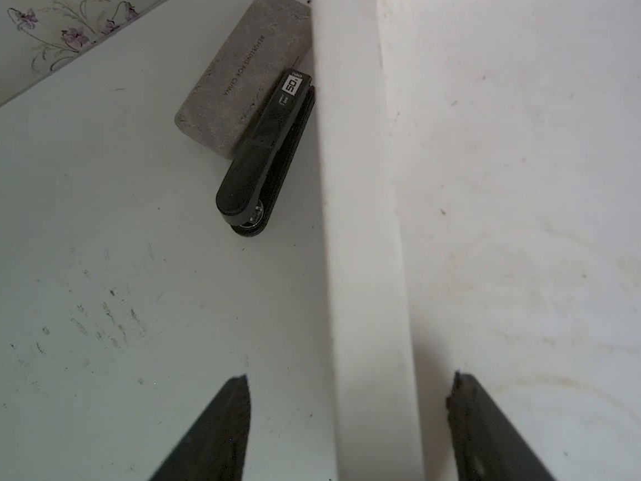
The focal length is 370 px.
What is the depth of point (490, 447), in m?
0.07
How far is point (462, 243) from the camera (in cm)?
10.5
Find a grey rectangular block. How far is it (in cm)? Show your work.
Location: (270, 40)
Endpoints: (199, 142), (297, 2)
Span in the image = √((297 - 199)² + (142 - 2)²) = 171 px
Actual span ≈ 16.0 cm
Distance = focal length · actual span / span in the image = 370 · 16.0 / 171 = 34.6 cm
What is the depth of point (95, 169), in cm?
37.1
